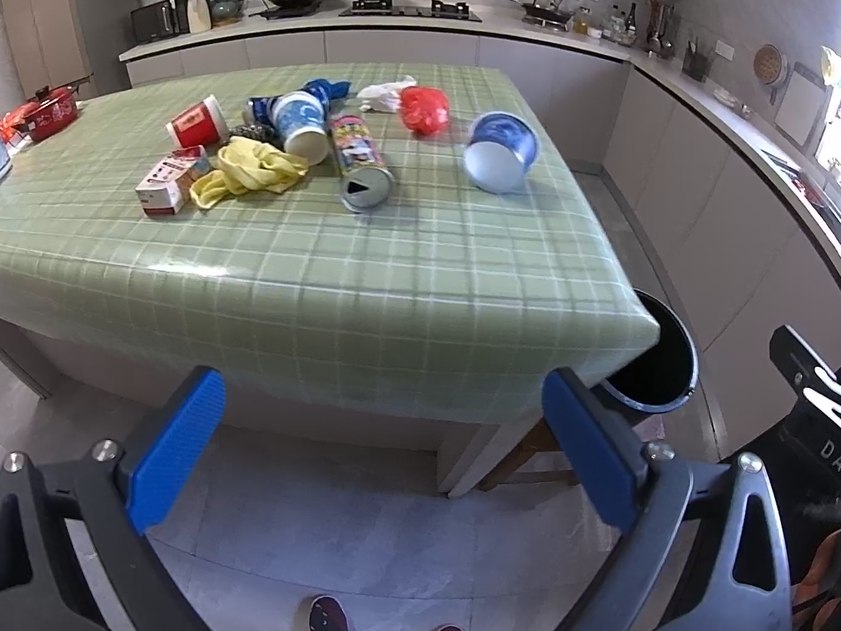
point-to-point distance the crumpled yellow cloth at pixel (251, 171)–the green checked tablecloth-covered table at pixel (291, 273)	14 cm
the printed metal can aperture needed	4 cm
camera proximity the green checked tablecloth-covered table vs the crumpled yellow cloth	the green checked tablecloth-covered table
